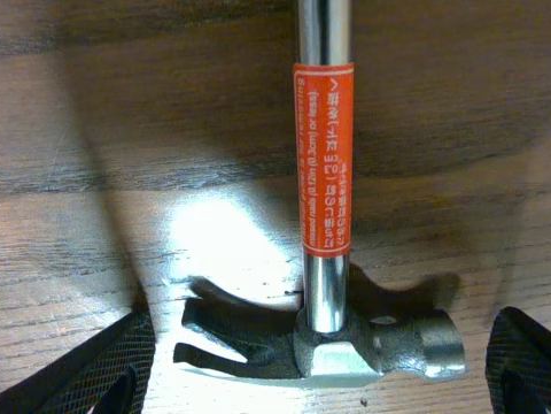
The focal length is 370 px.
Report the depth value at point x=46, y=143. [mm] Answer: About 75 millimeters
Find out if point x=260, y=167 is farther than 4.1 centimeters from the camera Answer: Yes
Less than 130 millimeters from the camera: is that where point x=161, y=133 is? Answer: Yes
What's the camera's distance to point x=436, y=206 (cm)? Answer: About 8.4 centimeters
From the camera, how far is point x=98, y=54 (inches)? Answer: About 2.6 inches
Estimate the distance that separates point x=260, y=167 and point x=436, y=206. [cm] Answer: About 4.1 centimeters
